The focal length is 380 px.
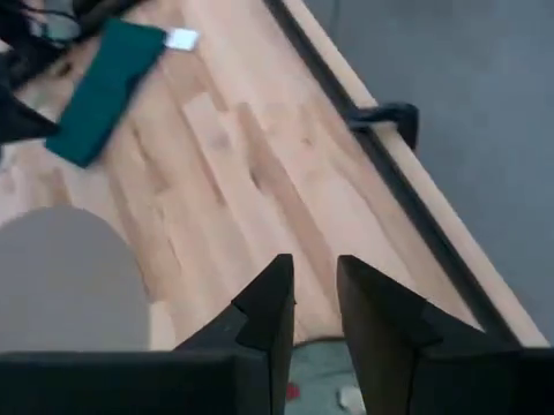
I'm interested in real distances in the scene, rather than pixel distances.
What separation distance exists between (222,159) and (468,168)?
0.97m

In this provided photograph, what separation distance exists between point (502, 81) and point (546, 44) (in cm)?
18.7

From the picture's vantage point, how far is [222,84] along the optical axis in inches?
21.41

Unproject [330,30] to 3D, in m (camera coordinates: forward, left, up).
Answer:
(1.468, -0.212, 0.698)

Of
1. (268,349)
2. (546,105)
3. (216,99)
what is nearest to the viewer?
(268,349)

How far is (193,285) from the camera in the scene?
18.82 inches

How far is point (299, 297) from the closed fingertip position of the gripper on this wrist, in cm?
33.9

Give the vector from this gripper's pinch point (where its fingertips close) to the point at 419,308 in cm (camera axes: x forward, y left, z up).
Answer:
(-3.7, -1.5, -0.1)

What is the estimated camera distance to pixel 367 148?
0.45 metres

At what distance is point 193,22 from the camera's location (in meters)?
0.59

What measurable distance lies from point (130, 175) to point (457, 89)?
1156 mm

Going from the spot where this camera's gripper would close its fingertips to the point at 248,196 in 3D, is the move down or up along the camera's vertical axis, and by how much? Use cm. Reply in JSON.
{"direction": "up", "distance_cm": 3.3}

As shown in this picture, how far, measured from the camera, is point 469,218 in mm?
1151

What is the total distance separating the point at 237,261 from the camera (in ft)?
1.54

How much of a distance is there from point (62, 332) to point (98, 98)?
0.36 m

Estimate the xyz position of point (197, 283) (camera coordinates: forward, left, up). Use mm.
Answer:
(477, 100, -96)

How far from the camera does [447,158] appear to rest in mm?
1218

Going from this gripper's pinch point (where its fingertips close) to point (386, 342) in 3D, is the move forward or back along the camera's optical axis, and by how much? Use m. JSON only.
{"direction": "back", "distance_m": 0.039}

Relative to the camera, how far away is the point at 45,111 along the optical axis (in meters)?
0.63

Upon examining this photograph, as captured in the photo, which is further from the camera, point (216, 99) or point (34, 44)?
point (34, 44)

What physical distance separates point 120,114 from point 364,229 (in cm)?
41.2

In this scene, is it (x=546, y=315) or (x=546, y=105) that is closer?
(x=546, y=315)

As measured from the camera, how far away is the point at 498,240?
1.11m

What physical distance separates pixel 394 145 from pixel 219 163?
228mm

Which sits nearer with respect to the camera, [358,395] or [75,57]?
[358,395]

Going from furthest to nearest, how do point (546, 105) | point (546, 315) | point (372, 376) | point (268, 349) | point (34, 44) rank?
point (546, 105) → point (546, 315) → point (34, 44) → point (372, 376) → point (268, 349)

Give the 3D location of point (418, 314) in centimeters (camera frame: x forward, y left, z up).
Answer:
(6.9, -2.6, -2.0)
